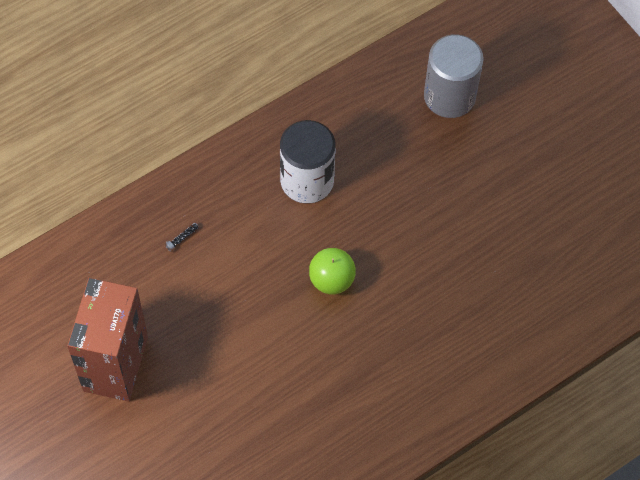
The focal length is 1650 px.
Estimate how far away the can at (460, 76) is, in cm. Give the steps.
Physical size ≈ 7.2 cm
Endpoints: (427, 71), (479, 80)
Size in pixels = √((479 − 427)² + (80 − 71)²) = 53 px
Depth = focal length × physical size ÷ size in pixels = 1650 × 7.2 ÷ 53 = 224.2 cm
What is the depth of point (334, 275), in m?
2.170
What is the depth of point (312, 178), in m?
2.201
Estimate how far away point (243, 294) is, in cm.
221.4
